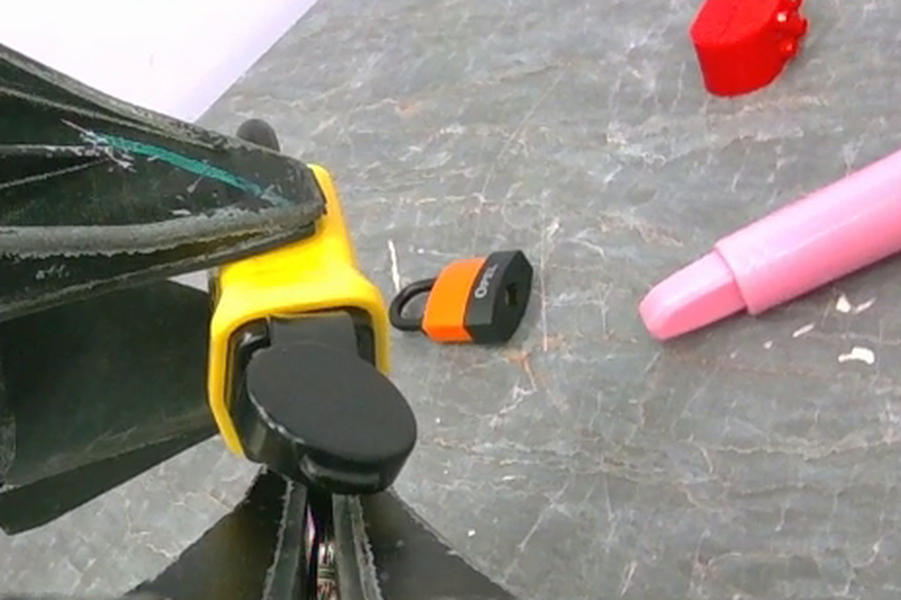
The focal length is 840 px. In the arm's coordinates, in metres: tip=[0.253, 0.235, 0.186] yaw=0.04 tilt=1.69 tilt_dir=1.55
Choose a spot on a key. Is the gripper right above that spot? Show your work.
Key: at (327, 412)
Where the gripper would land: (324, 448)
Error right in the image ~ 0.016 m
Error up in the image ~ -0.021 m, ignoring height (the point only appears above the landing spot because of the viewpoint)
Image right, in the arm's axes = (cos(yaw), sin(yaw)) = (cos(0.04), sin(0.04)) = (0.999, 0.040)
Image up, in the arm's axes = (-sin(yaw), cos(yaw)) = (-0.040, 0.999)
Move = error right * image right + error up * image up = 0.016 * (0.999, 0.040) + (-0.021) * (-0.040, 0.999) = (0.017, -0.020) m
New position = tip + move = (0.253, 0.235) + (0.017, -0.020) = (0.270, 0.215) m
Length of the move = sqrt(0.017**2 + (-0.020)**2) = 0.026 m
Lined up (within 0.02 m)? 0.026 >= 0.02, so no
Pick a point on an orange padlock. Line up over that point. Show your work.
Orange padlock: at (473, 297)
Where the gripper would land: (324, 448)
Error right in the image ~ -0.007 m, ignoring height (the point only appears right of the landing spot because of the viewpoint)
Error up in the image ~ 0.203 m
Image right, in the arm's axes = (cos(yaw), sin(yaw)) = (cos(0.04), sin(0.04)) = (0.999, 0.040)
Image up, in the arm's axes = (-sin(yaw), cos(yaw)) = (-0.040, 0.999)
Move = error right * image right + error up * image up = -0.007 * (0.999, 0.040) + 0.203 * (-0.040, 0.999) = (-0.015, 0.203) m
New position = tip + move = (0.253, 0.235) + (-0.015, 0.203) = (0.238, 0.438) m
Length of the move = sqrt((-0.015)**2 + 0.203**2) = 0.204 m
Lined up before the move (within 0.02 m)? 0.204 >= 0.02, so no
